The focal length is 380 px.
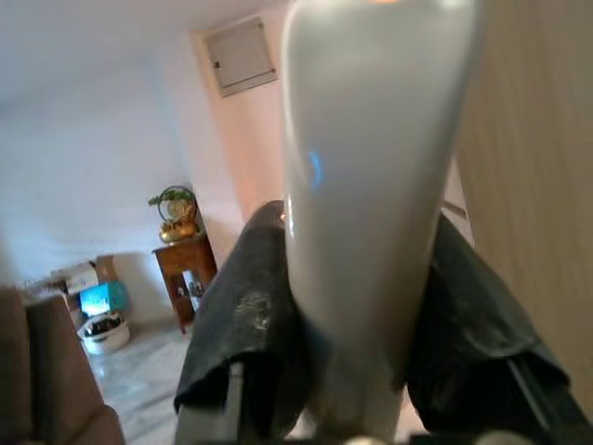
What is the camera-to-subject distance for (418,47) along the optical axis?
0.233 ft

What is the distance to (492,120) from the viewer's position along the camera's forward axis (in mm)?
835

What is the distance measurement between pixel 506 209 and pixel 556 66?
319 millimetres

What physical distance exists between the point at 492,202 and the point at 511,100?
22.6 centimetres

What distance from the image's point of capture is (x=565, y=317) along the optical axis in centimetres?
86.5

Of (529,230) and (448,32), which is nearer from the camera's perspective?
(448,32)

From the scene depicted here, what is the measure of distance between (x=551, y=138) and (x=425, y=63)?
923 mm

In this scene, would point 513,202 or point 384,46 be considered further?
point 513,202

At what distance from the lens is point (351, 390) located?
0.068 metres

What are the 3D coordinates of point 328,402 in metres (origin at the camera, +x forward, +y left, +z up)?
(0.068, -0.006, -0.034)

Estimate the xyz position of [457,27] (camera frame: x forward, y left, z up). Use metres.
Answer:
(0.067, -0.028, 0.034)

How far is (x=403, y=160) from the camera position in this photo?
79 mm

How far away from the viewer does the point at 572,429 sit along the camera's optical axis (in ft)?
0.240

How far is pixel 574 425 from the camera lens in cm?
7.3

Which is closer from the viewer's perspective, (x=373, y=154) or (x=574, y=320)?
(x=373, y=154)

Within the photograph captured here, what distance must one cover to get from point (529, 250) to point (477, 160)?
238mm

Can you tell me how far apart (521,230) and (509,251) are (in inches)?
2.16

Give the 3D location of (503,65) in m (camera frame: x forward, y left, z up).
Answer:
(0.820, -0.448, 0.331)

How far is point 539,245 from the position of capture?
850 millimetres

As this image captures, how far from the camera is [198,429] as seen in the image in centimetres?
8.0

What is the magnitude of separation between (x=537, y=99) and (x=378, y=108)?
924 mm
